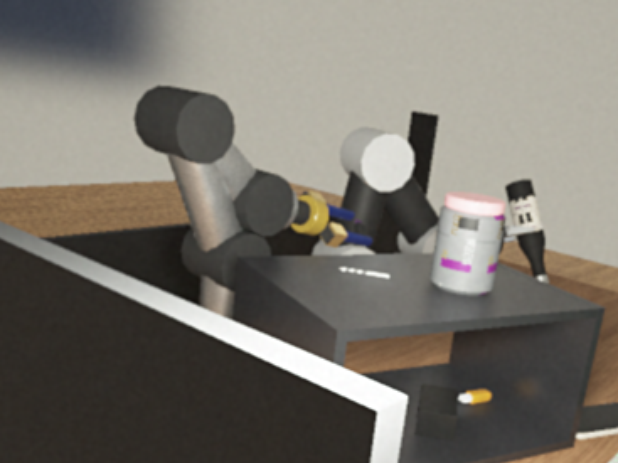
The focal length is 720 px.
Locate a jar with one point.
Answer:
[468,243]

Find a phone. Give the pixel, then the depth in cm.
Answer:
[608, 420], 103.1 cm

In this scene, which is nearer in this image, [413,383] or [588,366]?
[588,366]

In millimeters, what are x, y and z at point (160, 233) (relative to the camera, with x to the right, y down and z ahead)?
(-291, 5, 1467)

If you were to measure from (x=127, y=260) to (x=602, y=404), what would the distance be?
903 mm

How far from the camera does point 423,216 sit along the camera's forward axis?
140.5 centimetres

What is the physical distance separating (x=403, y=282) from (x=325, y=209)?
28.4 cm

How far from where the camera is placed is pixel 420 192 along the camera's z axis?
1.404 m

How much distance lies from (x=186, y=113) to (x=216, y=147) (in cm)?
6.5

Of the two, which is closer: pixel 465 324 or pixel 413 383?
pixel 465 324

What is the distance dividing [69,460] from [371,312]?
0.421 metres

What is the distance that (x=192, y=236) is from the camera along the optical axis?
3.572ft

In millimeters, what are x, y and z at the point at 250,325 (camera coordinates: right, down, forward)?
(-75, 122, 930)

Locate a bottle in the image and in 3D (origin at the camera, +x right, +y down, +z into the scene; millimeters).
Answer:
(527, 219), at (474, -26, 1523)

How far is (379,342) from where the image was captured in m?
1.283

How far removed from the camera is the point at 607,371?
1250mm

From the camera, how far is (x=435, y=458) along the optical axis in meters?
0.868

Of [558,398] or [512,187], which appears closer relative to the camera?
[558,398]

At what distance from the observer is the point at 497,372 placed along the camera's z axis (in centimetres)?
107.6

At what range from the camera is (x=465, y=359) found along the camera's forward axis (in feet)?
3.756
